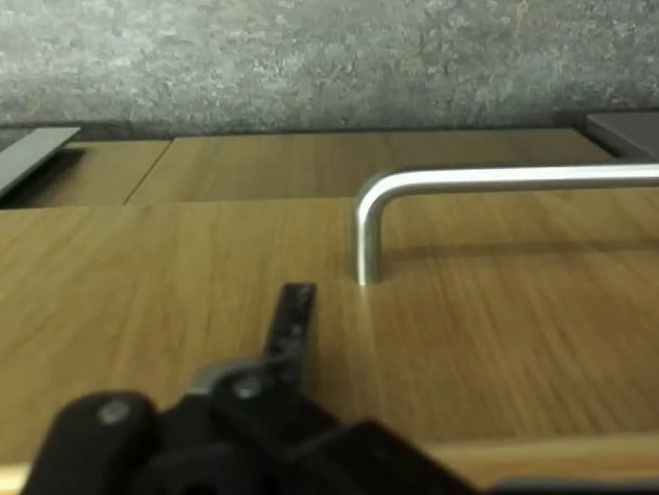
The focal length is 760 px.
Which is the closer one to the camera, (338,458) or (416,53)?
(338,458)

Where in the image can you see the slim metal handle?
(555, 177)

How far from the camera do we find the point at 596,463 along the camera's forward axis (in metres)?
0.143

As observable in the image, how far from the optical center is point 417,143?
2.634 feet

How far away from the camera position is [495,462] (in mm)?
143

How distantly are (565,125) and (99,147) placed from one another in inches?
22.00

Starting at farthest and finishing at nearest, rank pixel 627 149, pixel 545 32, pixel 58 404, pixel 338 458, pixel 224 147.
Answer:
pixel 545 32 → pixel 224 147 → pixel 627 149 → pixel 58 404 → pixel 338 458

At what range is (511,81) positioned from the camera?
36.39 inches

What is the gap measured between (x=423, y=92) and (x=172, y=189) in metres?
0.390

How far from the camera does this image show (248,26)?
0.914m

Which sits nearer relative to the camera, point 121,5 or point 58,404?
point 58,404

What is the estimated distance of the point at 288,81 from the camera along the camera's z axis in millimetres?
937

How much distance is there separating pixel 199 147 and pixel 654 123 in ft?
1.572

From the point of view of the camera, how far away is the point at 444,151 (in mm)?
765

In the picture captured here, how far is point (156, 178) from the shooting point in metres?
0.701

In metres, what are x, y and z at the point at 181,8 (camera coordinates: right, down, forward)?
(-0.176, -0.285, 0.912)

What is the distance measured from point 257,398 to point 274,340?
20 millimetres

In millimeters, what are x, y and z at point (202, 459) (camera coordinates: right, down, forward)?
(-18, 31, 114)
